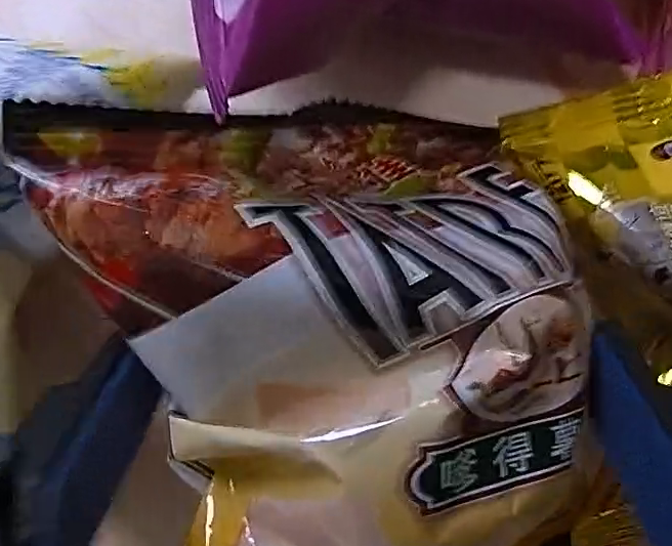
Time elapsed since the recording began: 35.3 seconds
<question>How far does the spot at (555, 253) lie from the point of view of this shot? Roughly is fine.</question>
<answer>105 millimetres</answer>
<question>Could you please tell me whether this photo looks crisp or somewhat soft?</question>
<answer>The photo looks somewhat soft, with fine details blurred.</answer>
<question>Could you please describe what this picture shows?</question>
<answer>The picture shows a brown-and-cream snack bag with large dark lettering and Chinese characters between two blue gripper fingers, with a yellow package to the right and something purple above.</answer>
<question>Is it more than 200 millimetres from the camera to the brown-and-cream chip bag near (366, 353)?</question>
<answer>No</answer>
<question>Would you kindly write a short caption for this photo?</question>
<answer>A shiny snack bag sits between two blue gripper fingers, with other colorful items around it.</answer>
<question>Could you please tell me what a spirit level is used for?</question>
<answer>A spirit level is used to check whether a surface is perfectly horizontal or vertical.</answer>
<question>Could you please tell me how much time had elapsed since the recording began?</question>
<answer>35.3 seconds had elapsed since the recording began.</answer>
